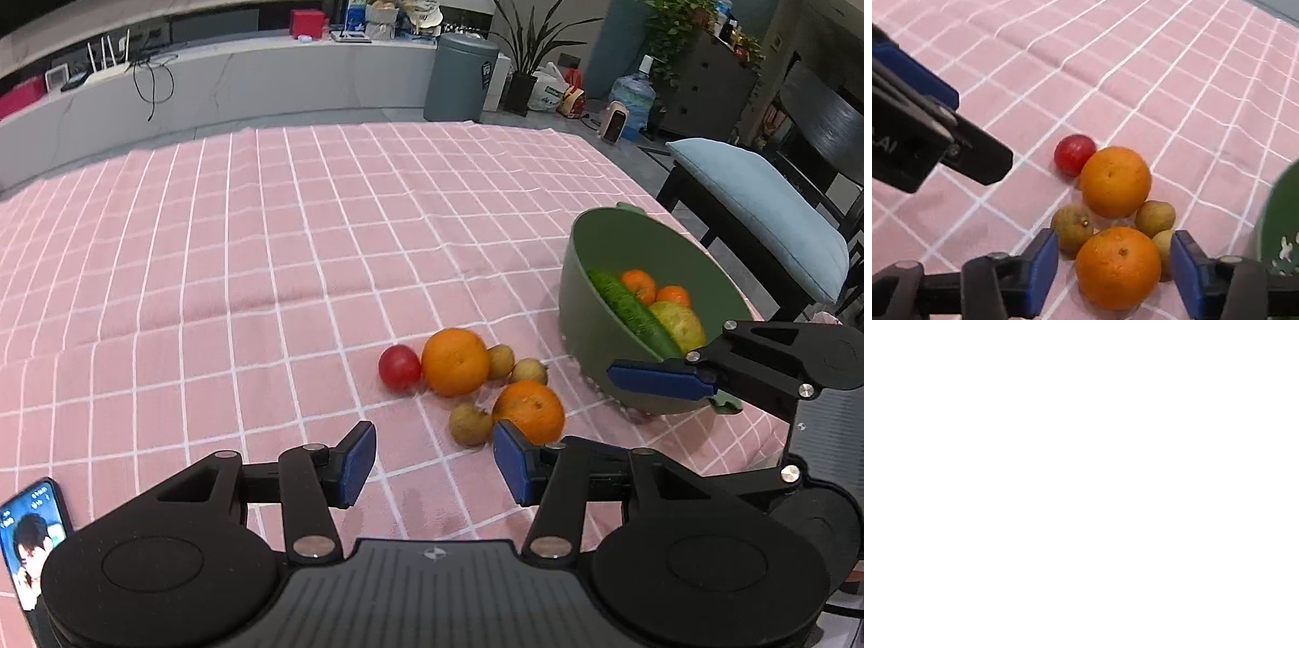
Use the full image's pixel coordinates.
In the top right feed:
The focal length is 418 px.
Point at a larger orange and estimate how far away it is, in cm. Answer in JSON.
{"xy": [1114, 182], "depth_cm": 24.3}
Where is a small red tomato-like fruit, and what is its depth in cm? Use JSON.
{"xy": [1073, 155], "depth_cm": 26.8}
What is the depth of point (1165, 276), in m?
0.24
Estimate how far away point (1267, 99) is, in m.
0.40
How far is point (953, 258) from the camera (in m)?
0.22
